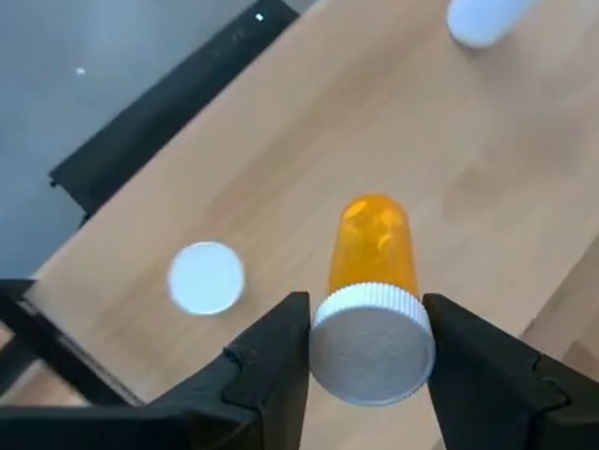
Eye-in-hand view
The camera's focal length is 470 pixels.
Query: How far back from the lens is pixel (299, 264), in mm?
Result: 232mm
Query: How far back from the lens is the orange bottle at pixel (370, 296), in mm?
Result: 91mm
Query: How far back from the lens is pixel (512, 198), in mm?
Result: 244mm
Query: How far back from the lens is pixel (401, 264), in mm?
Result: 110mm
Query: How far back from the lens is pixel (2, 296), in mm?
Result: 196mm
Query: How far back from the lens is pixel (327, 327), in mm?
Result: 90mm
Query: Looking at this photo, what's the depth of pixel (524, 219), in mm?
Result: 243mm
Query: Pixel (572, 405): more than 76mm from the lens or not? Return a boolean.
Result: False
